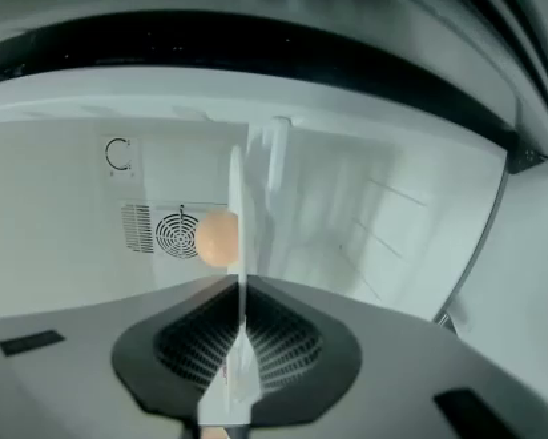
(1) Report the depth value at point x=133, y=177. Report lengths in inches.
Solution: 9.4 in
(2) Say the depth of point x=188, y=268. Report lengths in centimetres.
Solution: 33.0 cm
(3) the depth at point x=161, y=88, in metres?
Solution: 0.049 m
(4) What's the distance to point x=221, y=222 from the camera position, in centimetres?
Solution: 14.6 cm
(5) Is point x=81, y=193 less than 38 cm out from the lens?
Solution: yes
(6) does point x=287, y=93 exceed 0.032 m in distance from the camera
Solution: yes
